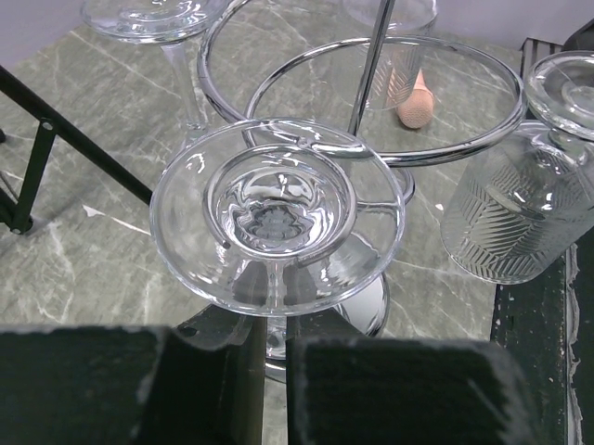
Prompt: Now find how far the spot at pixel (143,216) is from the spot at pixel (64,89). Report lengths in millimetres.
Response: 270 millimetres

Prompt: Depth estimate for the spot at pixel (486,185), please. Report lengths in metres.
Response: 0.178 metres

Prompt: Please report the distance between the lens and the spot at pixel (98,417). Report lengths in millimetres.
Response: 30 millimetres

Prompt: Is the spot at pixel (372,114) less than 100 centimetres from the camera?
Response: yes

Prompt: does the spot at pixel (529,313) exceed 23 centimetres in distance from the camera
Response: yes

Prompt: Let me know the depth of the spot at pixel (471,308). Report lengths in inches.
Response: 13.7 inches

